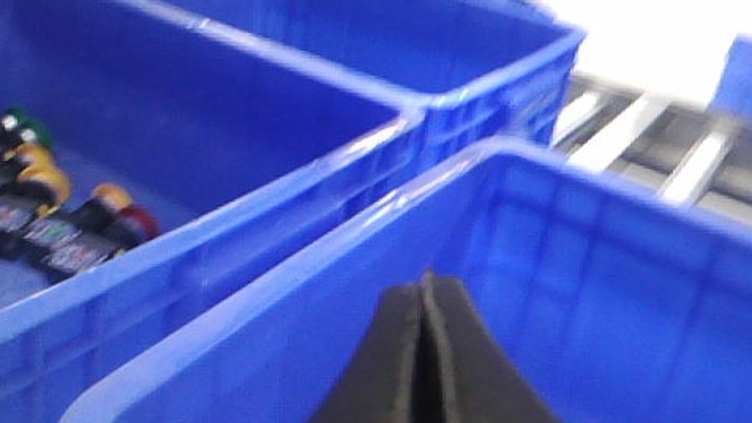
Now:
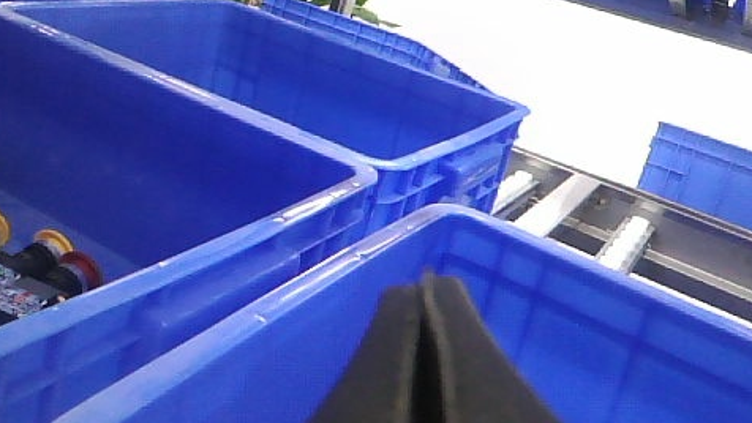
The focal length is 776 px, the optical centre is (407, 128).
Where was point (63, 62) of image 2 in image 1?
[106, 15]
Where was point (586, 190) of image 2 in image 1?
[655, 112]
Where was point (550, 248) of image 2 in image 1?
[608, 184]
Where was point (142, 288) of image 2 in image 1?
[179, 247]
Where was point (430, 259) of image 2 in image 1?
[480, 200]
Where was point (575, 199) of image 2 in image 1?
[643, 122]
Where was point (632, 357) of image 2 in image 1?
[700, 294]
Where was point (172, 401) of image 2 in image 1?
[209, 365]
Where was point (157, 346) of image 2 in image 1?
[198, 304]
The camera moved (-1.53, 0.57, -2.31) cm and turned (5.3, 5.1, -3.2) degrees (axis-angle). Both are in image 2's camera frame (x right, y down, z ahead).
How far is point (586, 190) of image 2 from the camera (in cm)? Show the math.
In image 1: (655, 112)
Lens distortion: small
With the camera's turn undone = (655, 112) rotated by (-5.3, -5.1, 3.2) degrees = (580, 195)
Parallax in x = 580 - 586 = -6 px, too small to triangulate
Estimated depth ~ 108.8 cm
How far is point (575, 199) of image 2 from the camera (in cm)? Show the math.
In image 1: (643, 122)
Lens distortion: small
With the camera's turn undone = (643, 122) rotated by (-5.3, -5.1, 3.2) degrees = (568, 204)
Parallax in x = 568 - 575 = -7 px, too small to triangulate
Estimated depth ~ 103.8 cm
